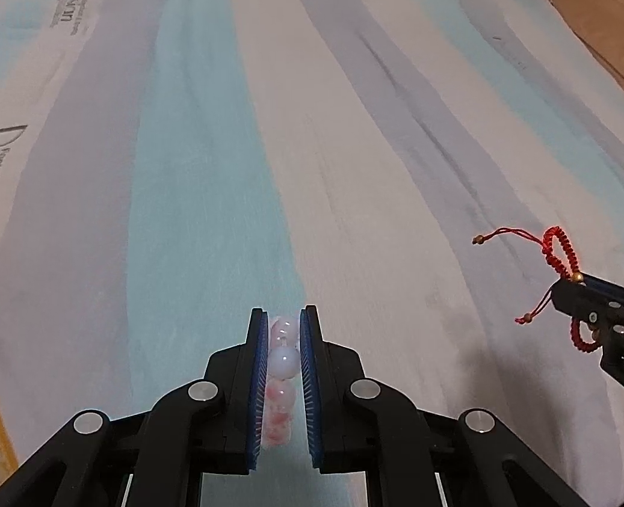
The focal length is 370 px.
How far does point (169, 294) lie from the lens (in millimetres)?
280

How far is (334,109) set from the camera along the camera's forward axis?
17.68 inches

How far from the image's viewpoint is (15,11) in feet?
1.771

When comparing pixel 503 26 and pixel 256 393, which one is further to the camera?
pixel 503 26

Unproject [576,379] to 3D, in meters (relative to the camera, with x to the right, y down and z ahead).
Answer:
(0.264, 0.127, 0.284)

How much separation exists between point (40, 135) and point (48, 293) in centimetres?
25.0

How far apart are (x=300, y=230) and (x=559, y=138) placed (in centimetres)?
49.8

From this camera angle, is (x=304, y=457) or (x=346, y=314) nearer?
(x=304, y=457)

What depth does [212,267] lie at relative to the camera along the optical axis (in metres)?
0.299

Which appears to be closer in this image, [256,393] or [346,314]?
[256,393]

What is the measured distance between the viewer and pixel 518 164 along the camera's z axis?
0.441 m

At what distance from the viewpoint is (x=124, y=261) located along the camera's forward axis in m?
0.290

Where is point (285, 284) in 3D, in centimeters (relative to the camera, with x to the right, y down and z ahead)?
(-2.1, 2.5, 29.8)

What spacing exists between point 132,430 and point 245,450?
0.083ft

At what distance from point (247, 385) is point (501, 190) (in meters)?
0.416

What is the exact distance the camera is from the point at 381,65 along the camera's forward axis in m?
0.538

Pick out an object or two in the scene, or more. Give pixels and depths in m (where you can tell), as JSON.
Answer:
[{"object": "pink bead bracelet", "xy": [281, 379]}, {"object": "striped bed sheet", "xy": [224, 138], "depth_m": 0.394}]

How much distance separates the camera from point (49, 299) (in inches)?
10.10
